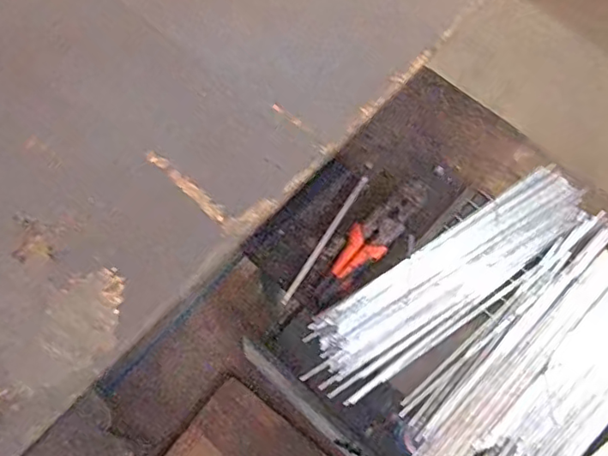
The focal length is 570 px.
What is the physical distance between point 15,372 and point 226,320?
2.806 ft

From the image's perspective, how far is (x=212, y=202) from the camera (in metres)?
0.573

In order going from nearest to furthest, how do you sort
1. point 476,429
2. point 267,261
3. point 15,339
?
point 15,339 < point 476,429 < point 267,261

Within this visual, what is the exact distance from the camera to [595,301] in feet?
2.240

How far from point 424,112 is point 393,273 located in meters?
0.248

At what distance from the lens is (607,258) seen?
702 mm

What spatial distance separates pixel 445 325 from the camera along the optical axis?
26.51 inches

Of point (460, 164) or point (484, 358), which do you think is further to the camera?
point (460, 164)

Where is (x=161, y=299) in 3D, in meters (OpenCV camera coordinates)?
(-0.135, 0.068, 0.531)

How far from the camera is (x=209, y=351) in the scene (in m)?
1.342

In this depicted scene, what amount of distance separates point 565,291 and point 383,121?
0.308 meters

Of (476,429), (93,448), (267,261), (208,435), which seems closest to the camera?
(476,429)

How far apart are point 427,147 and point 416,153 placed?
19 mm

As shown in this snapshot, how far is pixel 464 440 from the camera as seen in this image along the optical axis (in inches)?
24.64

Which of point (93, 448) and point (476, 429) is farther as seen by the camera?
point (93, 448)

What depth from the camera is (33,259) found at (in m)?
0.546

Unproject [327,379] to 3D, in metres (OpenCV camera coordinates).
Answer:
(0.026, 0.174, 0.651)

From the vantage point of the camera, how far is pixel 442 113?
2.651ft

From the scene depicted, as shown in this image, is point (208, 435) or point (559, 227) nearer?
point (559, 227)

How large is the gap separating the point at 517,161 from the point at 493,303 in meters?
0.214

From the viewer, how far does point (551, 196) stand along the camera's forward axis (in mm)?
724

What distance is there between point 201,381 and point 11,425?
87.3cm

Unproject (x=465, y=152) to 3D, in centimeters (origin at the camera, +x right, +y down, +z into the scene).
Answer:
(21.7, -10.2, 77.4)
